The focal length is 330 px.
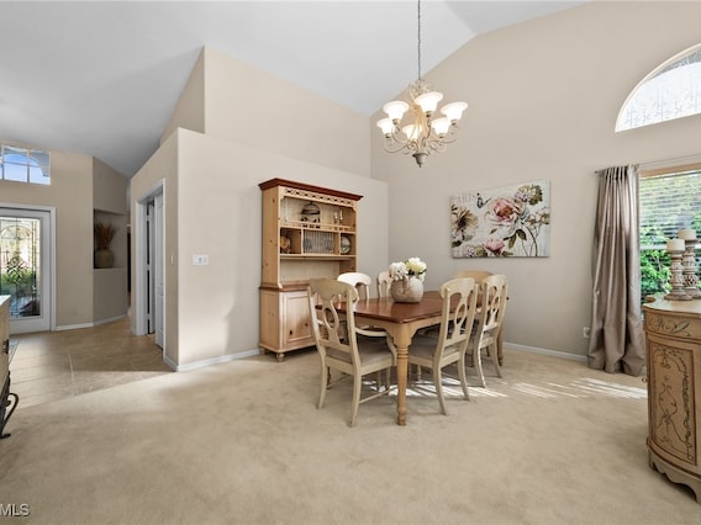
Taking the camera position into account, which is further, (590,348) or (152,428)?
(590,348)

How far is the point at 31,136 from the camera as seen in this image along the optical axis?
15.8ft

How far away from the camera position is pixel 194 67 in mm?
4026

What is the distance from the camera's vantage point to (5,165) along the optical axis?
483cm

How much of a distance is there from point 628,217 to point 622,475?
2.61m

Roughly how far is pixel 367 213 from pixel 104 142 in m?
4.49

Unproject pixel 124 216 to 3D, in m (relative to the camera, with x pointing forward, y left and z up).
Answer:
(6.65, 4.71, 0.96)

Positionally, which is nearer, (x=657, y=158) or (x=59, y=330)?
(x=657, y=158)

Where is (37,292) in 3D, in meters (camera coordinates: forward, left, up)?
(5.16, 5.09, -0.49)

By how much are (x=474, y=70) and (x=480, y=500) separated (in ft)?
16.2

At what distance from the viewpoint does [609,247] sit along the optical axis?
348 cm

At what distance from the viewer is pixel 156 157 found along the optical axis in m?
3.84

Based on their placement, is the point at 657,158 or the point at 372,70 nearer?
the point at 657,158

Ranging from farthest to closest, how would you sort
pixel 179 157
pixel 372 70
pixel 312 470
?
1. pixel 372 70
2. pixel 179 157
3. pixel 312 470

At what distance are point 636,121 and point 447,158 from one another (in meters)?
2.02

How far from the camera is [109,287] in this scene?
620 centimetres

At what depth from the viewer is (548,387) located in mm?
2985

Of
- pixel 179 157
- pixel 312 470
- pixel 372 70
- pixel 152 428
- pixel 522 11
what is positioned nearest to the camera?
pixel 312 470

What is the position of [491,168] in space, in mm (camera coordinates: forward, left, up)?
(4397, -1853, 1246)

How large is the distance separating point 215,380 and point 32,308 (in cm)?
439

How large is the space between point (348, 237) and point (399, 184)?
4.59 ft

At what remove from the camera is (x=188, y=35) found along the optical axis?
3597mm

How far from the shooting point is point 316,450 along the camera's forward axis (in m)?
1.94
